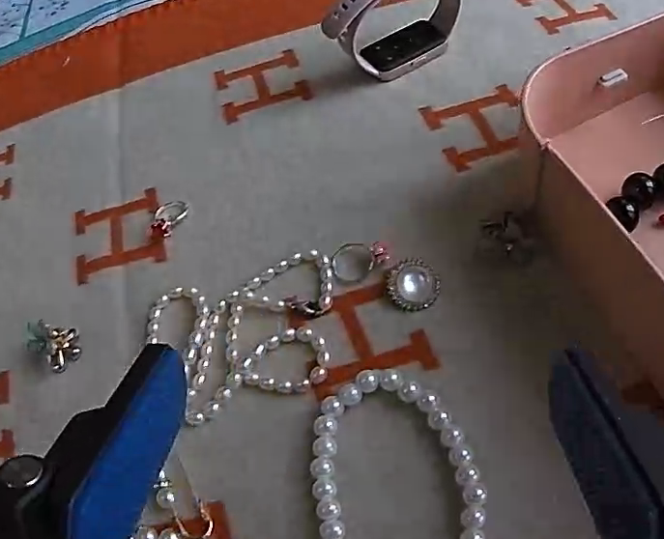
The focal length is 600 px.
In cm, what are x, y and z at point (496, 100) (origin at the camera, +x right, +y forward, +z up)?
(7.7, 26.2, 7.8)

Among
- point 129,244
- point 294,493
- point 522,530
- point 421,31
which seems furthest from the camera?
point 421,31

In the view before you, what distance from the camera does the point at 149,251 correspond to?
25.3 centimetres

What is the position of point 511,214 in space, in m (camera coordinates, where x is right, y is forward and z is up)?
(0.067, 0.215, 0.020)

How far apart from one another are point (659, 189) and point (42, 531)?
0.232 m

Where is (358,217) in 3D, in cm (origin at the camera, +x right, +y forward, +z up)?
(1.1, 24.3, 2.1)

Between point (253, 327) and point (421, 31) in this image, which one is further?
point (421, 31)

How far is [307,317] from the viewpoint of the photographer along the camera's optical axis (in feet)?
0.732

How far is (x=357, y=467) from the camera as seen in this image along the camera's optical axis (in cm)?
19.2

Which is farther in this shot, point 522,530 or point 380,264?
point 380,264

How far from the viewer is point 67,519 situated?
6.7 cm

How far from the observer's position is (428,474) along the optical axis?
0.186m

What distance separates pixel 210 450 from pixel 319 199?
11.3 cm

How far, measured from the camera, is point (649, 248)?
207 millimetres

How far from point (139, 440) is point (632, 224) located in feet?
0.626

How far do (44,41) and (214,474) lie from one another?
13.09 inches

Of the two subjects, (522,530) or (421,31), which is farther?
(421,31)

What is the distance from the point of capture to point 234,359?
21.8 cm

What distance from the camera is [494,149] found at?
249 mm

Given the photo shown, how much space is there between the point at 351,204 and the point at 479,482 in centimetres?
12.4

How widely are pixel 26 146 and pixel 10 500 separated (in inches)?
11.49

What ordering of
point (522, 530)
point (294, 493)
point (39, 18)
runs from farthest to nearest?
point (39, 18) → point (294, 493) → point (522, 530)

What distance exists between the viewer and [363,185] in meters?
0.251
